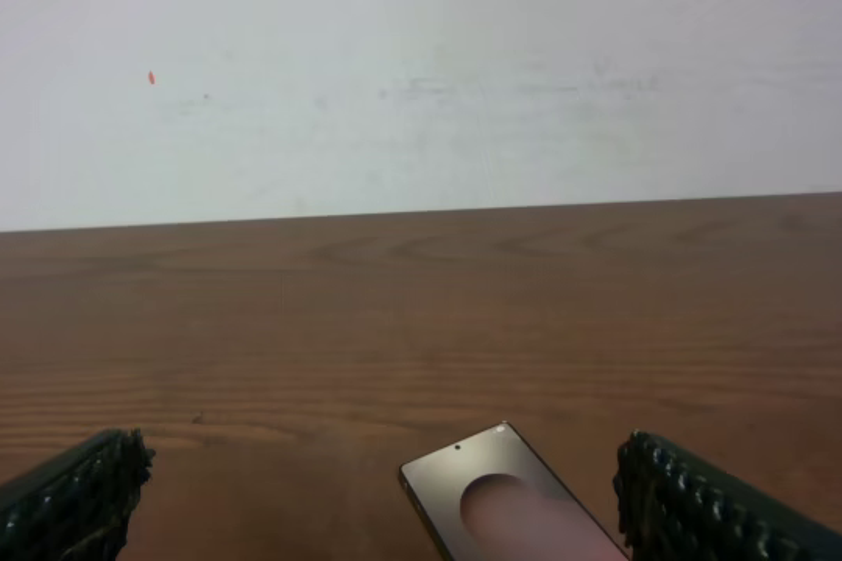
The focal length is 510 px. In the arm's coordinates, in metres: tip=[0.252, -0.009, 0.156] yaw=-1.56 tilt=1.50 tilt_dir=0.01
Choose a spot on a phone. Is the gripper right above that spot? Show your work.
Phone: at (504, 502)
Going straight down, the gripper lands: below the image
Error right in the image ≈ 0.062 m
Error up in the image ≈ 0.105 m
Image right, in the arm's axes = (cos(yaw), sin(yaw)) = (cos(-1.56), sin(-1.56)) = (0.011, -1.000)
Image up, in the arm's axes = (-sin(yaw), cos(yaw)) = (1.000, 0.011)
Move = error right × image right + error up × image up = 0.062 × (0.011, -1.000) + 0.105 × (1.000, 0.011) = (0.106, -0.061) m
New position = tip + move = (0.252, -0.009) + (0.106, -0.061) = (0.358, -0.070) m
Length of the move = √(0.106² + (-0.061)²) = 0.122 m
Lined up (within 0.02 m)? 0.122 ≥ 0.02, so no
